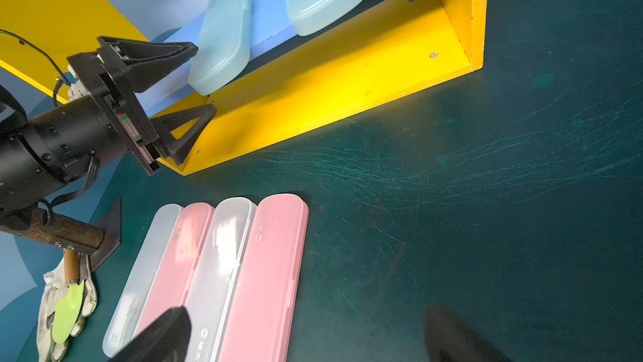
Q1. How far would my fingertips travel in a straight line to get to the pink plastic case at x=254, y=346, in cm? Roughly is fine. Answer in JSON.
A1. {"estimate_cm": 20}

